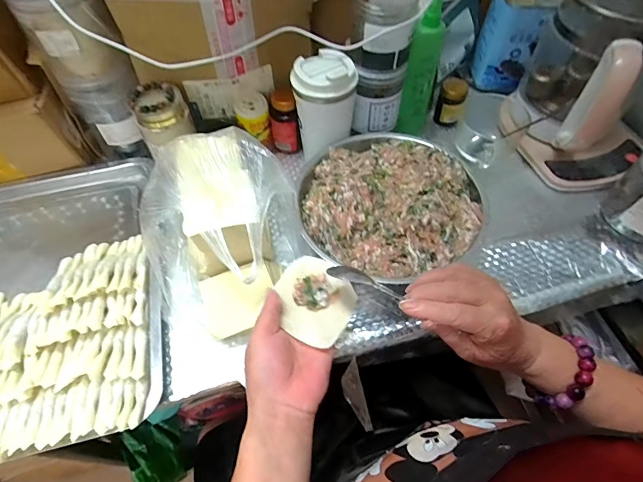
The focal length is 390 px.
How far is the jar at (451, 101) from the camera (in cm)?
63.0
